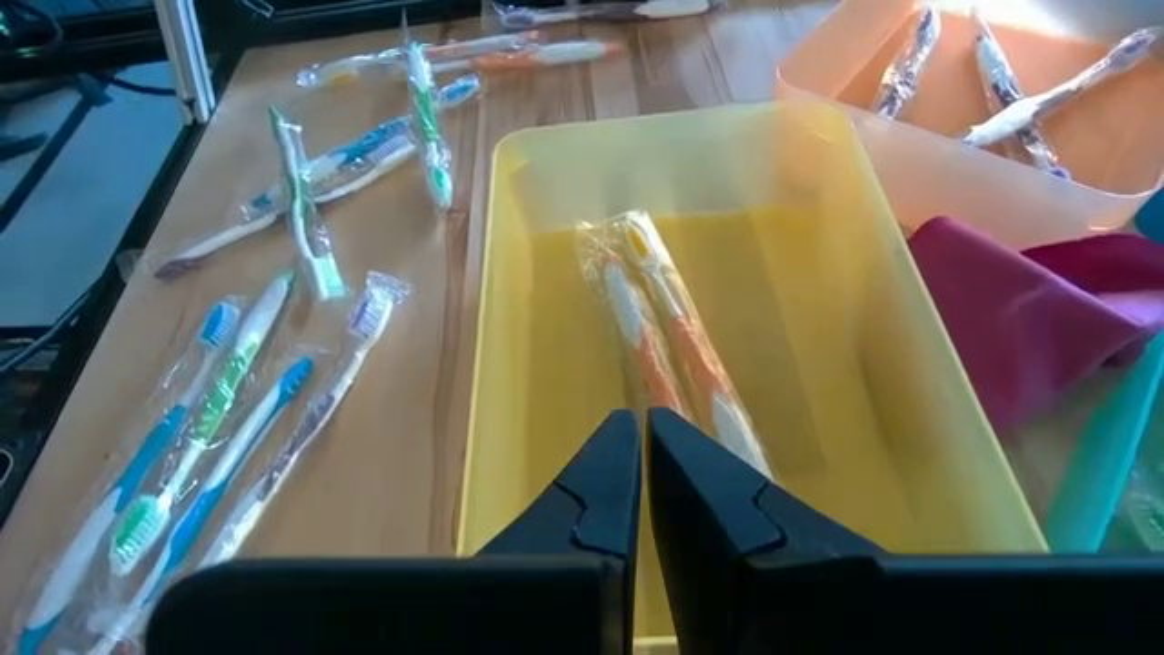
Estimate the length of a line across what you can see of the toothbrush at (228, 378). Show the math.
Physical span ~ 17.4 cm
Endpoints: (114, 570), (292, 274)
Apparent span = sqrt((292 - 114)**2 + (570 - 274)**2) = 345 px
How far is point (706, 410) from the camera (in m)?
0.277
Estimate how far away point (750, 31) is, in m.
0.468
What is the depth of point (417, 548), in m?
0.260
